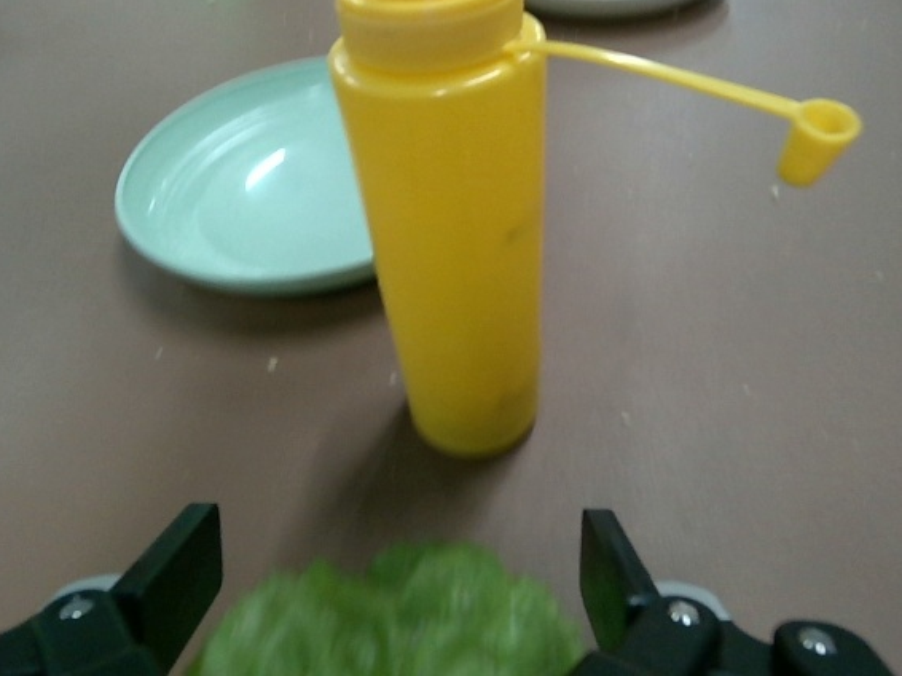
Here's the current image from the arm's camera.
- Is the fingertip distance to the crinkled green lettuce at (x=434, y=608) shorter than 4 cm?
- Yes.
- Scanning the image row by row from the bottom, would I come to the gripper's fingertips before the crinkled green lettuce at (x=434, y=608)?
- No.
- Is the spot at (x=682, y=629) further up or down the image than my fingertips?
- Down.
